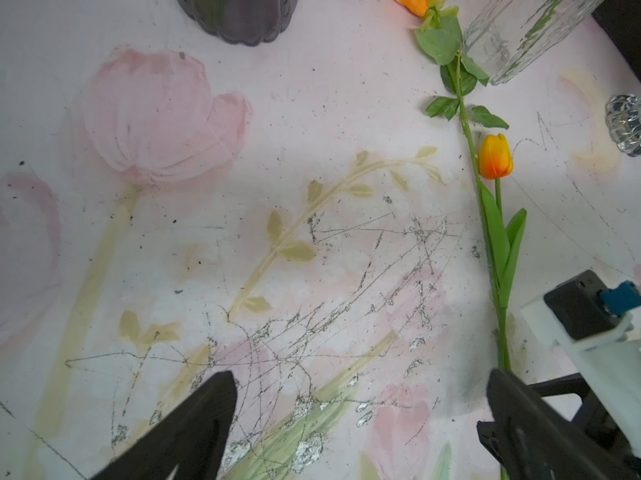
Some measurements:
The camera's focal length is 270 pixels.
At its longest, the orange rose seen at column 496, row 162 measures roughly 4.3 centimetres.
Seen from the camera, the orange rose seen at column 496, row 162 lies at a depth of 27.7 centimetres.
